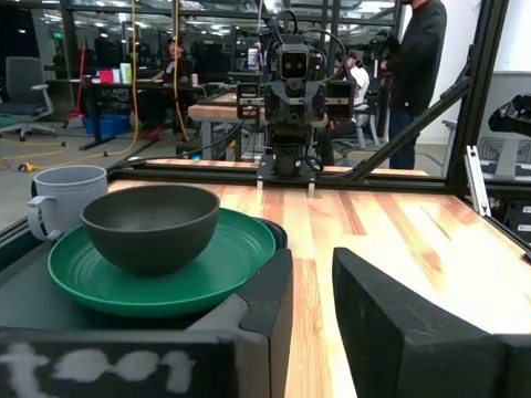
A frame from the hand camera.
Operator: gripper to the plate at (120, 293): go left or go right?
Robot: left
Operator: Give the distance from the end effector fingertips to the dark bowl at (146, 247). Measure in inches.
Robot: Around 11.1 inches to the dark bowl.
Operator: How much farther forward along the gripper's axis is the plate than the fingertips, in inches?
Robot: About 8.9 inches, forward only.
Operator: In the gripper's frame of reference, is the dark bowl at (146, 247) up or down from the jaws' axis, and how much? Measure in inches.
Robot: It's 4.1 inches down.
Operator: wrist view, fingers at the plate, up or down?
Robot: Move down in the image.
